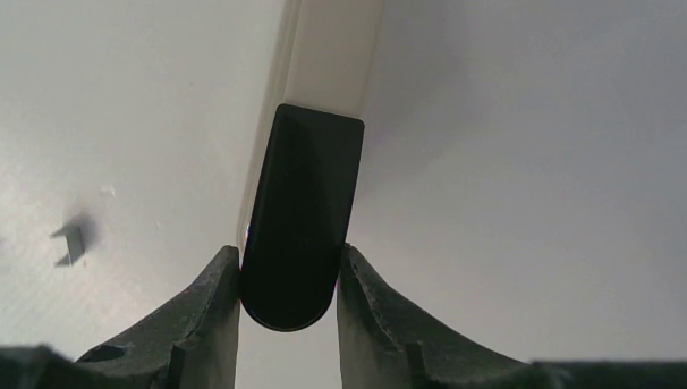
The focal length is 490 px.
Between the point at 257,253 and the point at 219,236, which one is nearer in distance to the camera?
the point at 257,253

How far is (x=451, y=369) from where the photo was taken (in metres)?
0.064

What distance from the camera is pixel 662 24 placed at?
0.196m

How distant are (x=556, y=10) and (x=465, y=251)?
0.099m

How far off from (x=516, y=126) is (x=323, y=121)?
9.8 centimetres

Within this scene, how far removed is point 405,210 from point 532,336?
0.084 metres

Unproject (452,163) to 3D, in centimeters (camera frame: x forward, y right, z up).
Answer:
(20.1, 4.3, 1.2)

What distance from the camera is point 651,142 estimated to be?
20.7 cm

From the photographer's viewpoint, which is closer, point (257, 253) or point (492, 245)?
point (257, 253)

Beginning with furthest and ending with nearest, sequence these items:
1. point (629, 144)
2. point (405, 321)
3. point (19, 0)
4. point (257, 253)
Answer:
point (629, 144) → point (19, 0) → point (257, 253) → point (405, 321)

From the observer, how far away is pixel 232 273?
121 mm

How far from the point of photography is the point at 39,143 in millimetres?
182

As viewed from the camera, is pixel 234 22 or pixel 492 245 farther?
pixel 492 245

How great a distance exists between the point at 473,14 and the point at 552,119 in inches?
2.07

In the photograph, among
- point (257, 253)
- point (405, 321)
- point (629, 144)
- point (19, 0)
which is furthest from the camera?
point (629, 144)

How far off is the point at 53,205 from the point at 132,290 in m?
0.048

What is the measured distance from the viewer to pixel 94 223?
7.56 inches

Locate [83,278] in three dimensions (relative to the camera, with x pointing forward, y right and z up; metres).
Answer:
(0.197, -0.111, -0.036)

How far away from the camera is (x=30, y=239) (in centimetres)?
19.1

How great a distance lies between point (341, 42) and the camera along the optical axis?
0.138m

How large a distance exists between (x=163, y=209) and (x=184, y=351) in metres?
0.133

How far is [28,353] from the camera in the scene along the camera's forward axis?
34mm

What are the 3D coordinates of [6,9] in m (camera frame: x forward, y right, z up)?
(0.169, -0.125, 0.069)
